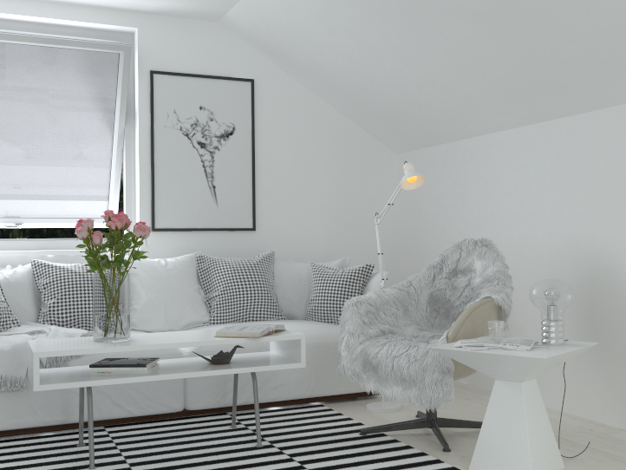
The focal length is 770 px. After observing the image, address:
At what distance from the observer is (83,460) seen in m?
3.46

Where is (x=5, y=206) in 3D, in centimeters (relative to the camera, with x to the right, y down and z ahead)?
(-206, -19, 530)

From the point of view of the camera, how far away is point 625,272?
12.3 feet

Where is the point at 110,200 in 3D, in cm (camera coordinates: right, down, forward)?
(-143, -24, 552)

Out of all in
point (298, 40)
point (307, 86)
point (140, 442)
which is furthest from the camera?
point (307, 86)

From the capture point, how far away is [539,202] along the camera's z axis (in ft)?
14.3

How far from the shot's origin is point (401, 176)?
5.84 meters

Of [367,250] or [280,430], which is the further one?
[367,250]

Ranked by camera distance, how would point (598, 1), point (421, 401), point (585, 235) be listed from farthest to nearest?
point (585, 235) → point (421, 401) → point (598, 1)

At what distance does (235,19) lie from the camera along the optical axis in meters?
5.20

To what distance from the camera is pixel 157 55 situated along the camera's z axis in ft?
17.1

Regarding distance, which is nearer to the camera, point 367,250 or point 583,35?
point 583,35

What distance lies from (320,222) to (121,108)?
5.22 ft

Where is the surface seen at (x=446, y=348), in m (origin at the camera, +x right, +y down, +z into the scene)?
(0.54, 0.46, 3.09)

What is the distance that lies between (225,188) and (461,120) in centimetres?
169

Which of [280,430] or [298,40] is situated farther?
[298,40]

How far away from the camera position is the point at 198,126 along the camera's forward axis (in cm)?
531

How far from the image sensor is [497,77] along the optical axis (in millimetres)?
4139

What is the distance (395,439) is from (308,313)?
1.35m

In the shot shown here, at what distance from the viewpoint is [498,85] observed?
421cm

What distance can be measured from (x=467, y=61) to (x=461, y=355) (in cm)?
181

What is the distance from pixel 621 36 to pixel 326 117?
270 centimetres

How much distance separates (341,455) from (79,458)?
117 cm
